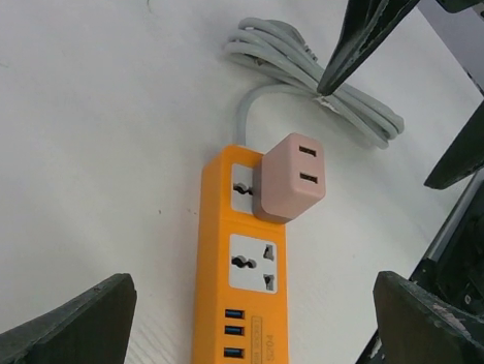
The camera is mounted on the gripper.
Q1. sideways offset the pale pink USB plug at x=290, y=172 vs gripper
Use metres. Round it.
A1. right: 0.02 metres

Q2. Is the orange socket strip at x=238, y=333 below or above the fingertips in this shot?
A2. below

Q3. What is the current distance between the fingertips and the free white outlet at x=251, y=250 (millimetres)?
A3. 126 millimetres

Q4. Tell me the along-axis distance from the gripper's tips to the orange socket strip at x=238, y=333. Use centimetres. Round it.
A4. 3 centimetres

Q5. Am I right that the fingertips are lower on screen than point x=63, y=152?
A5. yes

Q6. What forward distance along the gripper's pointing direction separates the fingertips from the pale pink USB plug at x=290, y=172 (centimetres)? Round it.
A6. 10 centimetres

